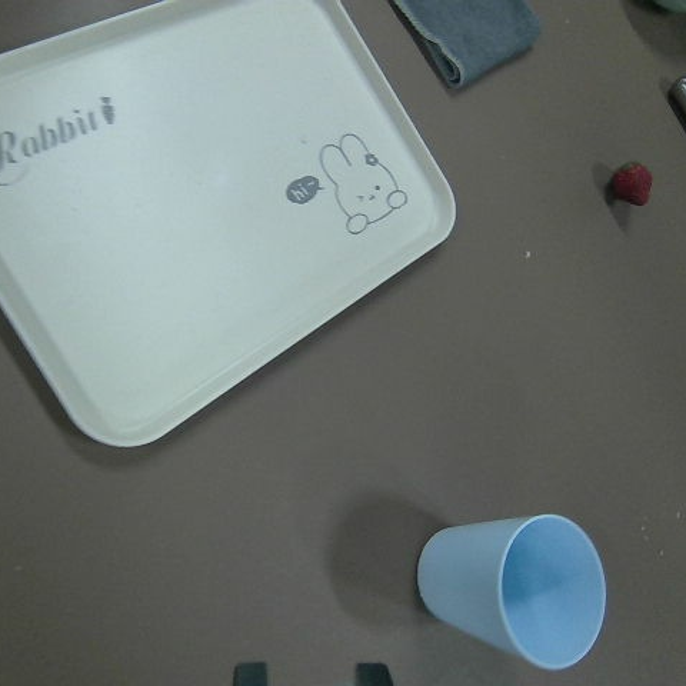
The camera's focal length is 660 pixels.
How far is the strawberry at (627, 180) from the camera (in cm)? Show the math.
Real size ≈ 2.9 cm
Edges: (614, 176), (649, 188)
Apparent size = √((649 - 614)² + (188 - 176)²) = 37 px
Depth = focal length · real size / apparent size = 660 · 2.9 / 37 = 51.7 cm
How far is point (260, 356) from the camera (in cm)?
39.3
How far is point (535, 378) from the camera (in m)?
0.491
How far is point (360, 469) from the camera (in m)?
0.413
